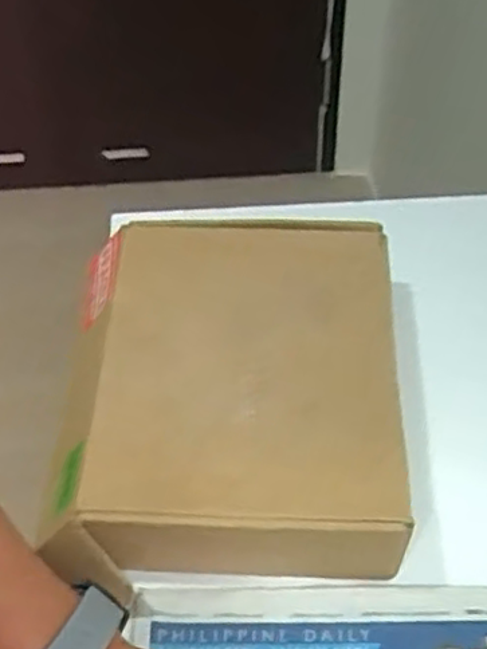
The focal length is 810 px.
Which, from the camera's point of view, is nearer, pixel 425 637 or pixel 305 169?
pixel 425 637

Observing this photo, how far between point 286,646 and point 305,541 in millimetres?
70

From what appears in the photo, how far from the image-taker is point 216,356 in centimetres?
54.8

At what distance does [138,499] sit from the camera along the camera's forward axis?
481mm

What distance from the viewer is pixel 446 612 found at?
49.4 centimetres

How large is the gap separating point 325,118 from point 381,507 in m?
1.466

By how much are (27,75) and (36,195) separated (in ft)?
0.838

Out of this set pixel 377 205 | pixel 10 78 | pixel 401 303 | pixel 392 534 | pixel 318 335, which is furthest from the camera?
pixel 10 78

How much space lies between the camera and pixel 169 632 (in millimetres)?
491

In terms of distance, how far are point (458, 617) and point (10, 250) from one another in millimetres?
1573

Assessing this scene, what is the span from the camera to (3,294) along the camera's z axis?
186.3 centimetres

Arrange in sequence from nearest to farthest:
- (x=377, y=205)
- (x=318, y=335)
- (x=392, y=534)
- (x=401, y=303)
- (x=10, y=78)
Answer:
(x=392, y=534) < (x=318, y=335) < (x=401, y=303) < (x=377, y=205) < (x=10, y=78)

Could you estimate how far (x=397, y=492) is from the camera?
1.560ft

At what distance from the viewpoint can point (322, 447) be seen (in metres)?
0.507

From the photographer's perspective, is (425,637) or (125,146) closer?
(425,637)

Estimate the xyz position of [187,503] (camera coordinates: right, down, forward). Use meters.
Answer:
(-0.034, 0.107, 0.477)

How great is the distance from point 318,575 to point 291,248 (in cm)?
23.7

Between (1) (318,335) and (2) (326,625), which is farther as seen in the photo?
(1) (318,335)

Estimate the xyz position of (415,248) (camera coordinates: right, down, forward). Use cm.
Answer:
(16.3, -7.0, 78.8)

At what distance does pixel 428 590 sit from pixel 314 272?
0.765 feet

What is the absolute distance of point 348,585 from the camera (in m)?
0.506

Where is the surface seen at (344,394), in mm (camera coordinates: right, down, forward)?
(65, 46, 524)

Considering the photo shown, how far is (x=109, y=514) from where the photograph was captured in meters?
0.474
